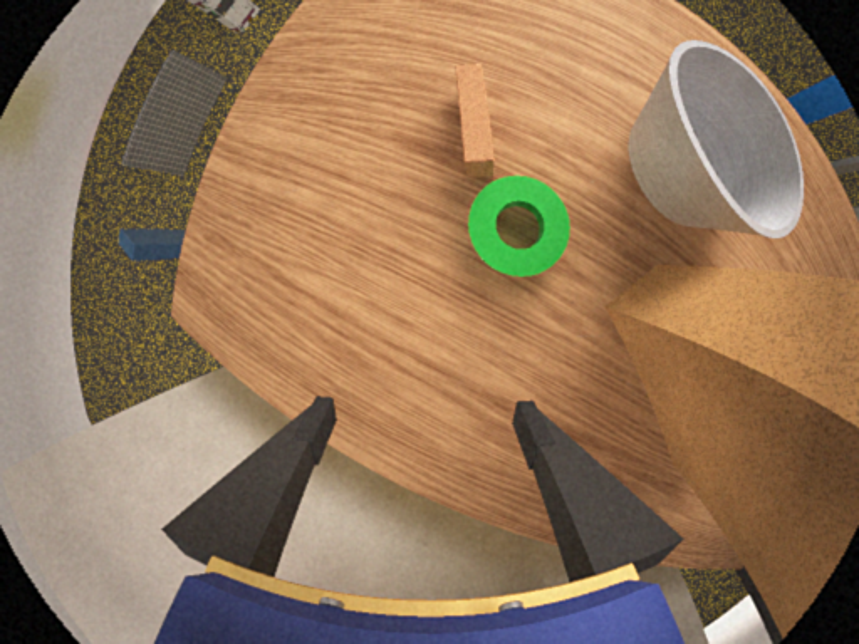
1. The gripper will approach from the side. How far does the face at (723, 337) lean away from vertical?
0 deg
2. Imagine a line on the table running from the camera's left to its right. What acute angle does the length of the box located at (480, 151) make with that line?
87 deg
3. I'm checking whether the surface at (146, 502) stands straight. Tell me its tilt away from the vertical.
0 deg
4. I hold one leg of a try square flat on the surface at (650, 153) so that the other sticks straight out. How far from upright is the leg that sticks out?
81 deg
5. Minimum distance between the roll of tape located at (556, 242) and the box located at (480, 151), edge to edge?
8 mm
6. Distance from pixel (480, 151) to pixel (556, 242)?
74 mm
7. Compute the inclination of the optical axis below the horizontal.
75 deg
